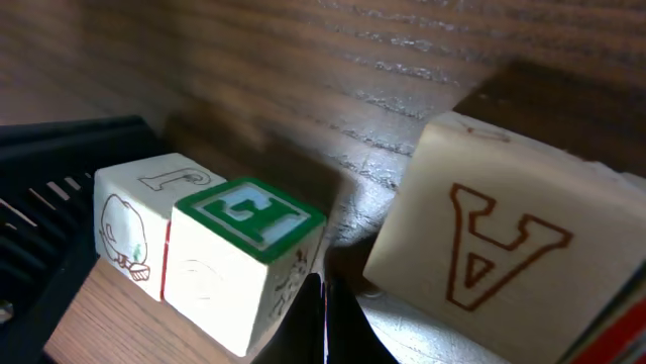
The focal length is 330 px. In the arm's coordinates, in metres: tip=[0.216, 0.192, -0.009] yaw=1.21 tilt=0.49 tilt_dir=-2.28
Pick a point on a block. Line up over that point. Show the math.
Block: pixel (485, 252)
Going straight down, the gripper lands at: (328, 290)
Offset right in the image ≈ 0.040 m
Offset up in the image ≈ 0.036 m
Image right, in the arm's axes = (cos(yaw), sin(yaw)) = (cos(1.21), sin(1.21)) = (0.353, 0.936)
Image up, in the arm's axes = (-sin(yaw), cos(yaw)) = (-0.936, 0.353)
Move = offset right × image right + offset up × image up = 0.040 × (0.353, 0.936) + 0.036 × (-0.936, 0.353) = (-0.020, 0.050) m
Target = tip + move = (0.216, 0.192) + (-0.020, 0.050) = (0.196, 0.242) m
Length of the move = √((-0.020)² + 0.050²) = 0.054 m
Already lined up (within 0.02 m)? 0.054 ≥ 0.02, so no
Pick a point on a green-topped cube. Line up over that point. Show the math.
Green-topped cube: pixel (242, 257)
Going straight down, the gripper lands at: (328, 290)
Offset right in the image ≈ -0.006 m
Offset up in the image ≈ 0.024 m
Image right, in the arm's axes = (cos(yaw), sin(yaw)) = (cos(1.21), sin(1.21)) = (0.353, 0.936)
Image up, in the arm's axes = (-sin(yaw), cos(yaw)) = (-0.936, 0.353)
Move = offset right × image right + offset up × image up = -0.006 × (0.353, 0.936) + 0.024 × (-0.936, 0.353) = (-0.025, 0.003) m
Target = tip + move = (0.216, 0.192) + (-0.025, 0.003) = (0.191, 0.195) m
Length of the move = √((-0.025)² + 0.003²) = 0.025 m
Already lined up (within 0.02 m)? 0.025 ≥ 0.02, so no
